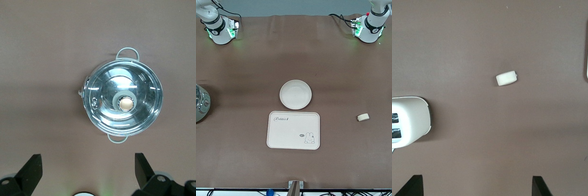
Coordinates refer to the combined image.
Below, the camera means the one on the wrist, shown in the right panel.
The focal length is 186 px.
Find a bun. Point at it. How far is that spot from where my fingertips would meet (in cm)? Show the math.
Where the fingertips would meet: pixel (477, 186), depth ~ 16.4 cm
Bun: pixel (506, 78), depth ~ 59.1 cm
Forward = object depth - fingertip depth = 59.1 - 16.4 = 42.7 cm
Right of the fingertips ~ 6.7 cm
Down from the fingertips ~ -18.5 cm
Total distance = sqrt(forward**2 + right**2 + down**2) = sqrt(42.7**2 + 6.7**2 + (-18.5)**2) = 47.0 cm
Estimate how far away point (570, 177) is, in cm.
67.1
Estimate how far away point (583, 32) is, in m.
0.584
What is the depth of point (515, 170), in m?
0.672
